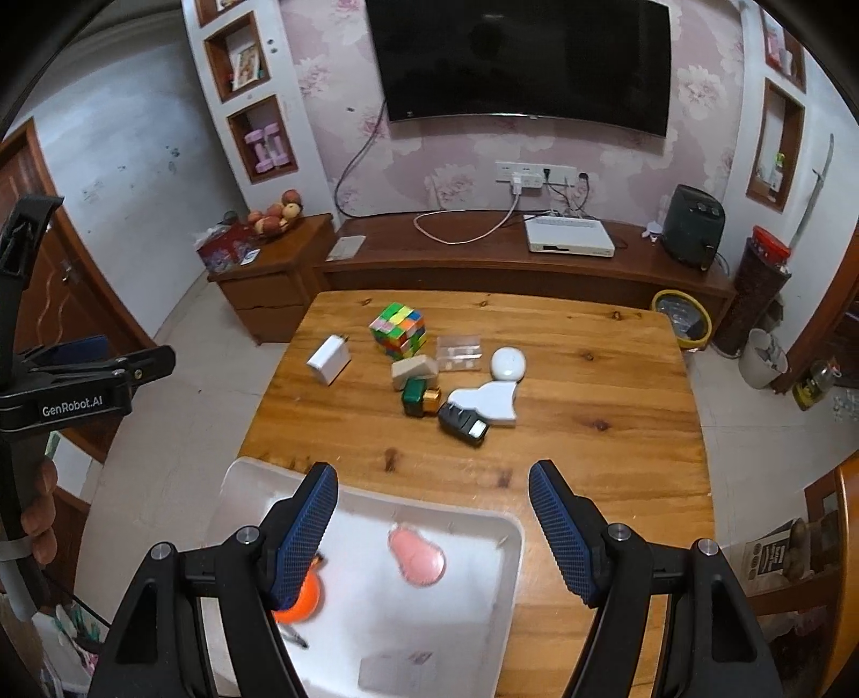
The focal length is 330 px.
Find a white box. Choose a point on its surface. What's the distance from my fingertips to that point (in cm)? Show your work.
Where the fingertips would meet: pixel (437, 470), depth: about 12.9 cm
White box: pixel (332, 357), depth: about 44.6 cm
Forward = object depth - fingertip depth = 44.6 - 12.9 = 31.7 cm
Right of the fingertips: about -14.2 cm
Down from the fingertips: about -6.7 cm
Distance = sqrt(forward^2 + right^2 + down^2) = sqrt(31.7^2 + (-14.2)^2 + (-6.7)^2) = 35.4 cm
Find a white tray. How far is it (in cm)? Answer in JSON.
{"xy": [460, 619], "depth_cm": 27.0}
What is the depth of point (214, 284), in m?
2.006
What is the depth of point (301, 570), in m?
0.076
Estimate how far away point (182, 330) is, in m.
1.753
